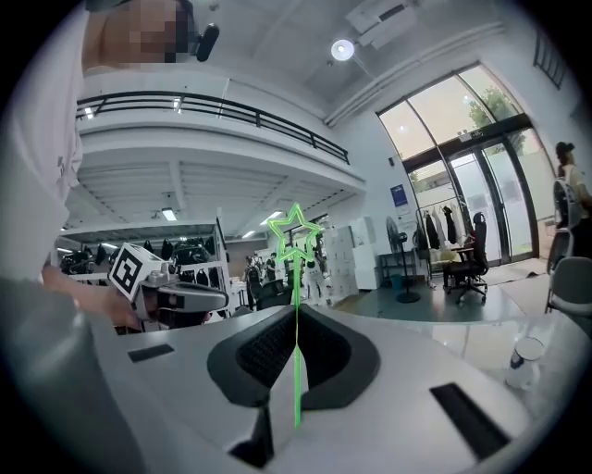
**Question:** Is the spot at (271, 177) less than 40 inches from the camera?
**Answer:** no

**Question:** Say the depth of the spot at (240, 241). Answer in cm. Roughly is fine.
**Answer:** 512 centimetres

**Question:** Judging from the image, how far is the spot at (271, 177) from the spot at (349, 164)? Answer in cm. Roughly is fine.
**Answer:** 235 centimetres

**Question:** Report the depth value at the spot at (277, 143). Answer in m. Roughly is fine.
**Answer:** 1.76 metres

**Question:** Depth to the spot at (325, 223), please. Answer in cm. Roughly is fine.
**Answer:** 459 centimetres

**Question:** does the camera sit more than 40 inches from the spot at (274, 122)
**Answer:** yes

